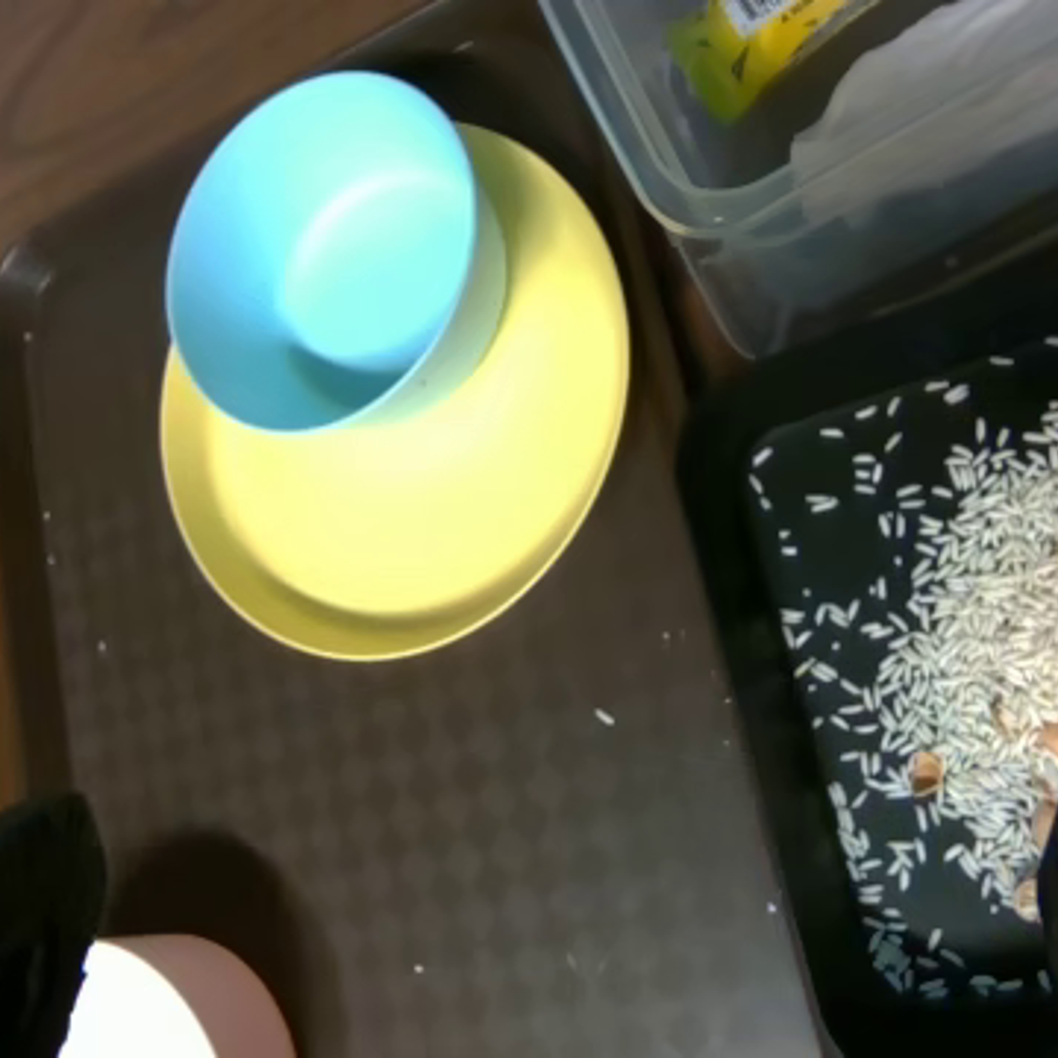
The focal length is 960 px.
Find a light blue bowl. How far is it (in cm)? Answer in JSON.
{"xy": [336, 251], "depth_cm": 35.0}
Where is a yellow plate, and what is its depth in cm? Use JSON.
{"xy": [374, 533], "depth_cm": 33.2}
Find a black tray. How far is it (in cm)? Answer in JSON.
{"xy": [1033, 304], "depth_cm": 25.8}
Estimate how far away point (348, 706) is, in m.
0.334
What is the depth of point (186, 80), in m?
0.399
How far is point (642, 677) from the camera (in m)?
0.292
